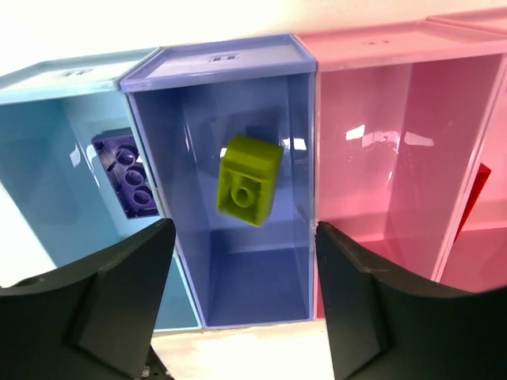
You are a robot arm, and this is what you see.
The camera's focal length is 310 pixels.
After releasing the dark blue lego near 127,174, which way in the camera image should the wrist move to get to the yellow-green lego near 249,180, left or right? Right.
Suppose the yellow-green lego near 249,180 gets carried past the dark blue lego near 127,174 to its far side. Would it go left or right across the image? Left.
